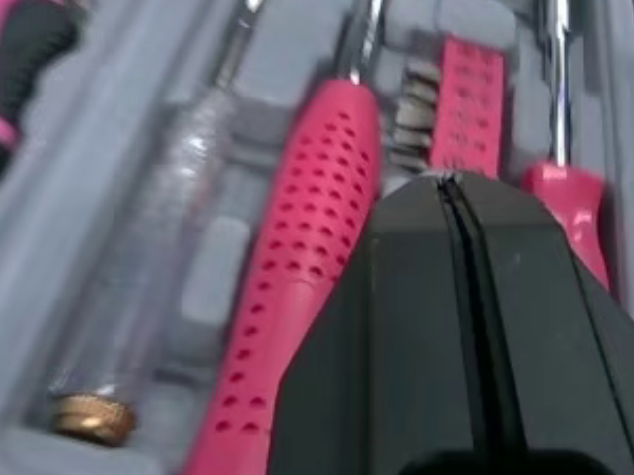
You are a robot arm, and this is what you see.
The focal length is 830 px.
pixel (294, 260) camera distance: 6.2 inches
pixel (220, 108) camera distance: 7.2 inches
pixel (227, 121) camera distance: 7.1 inches
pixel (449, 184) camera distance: 3.6 inches
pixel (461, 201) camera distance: 3.3 inches
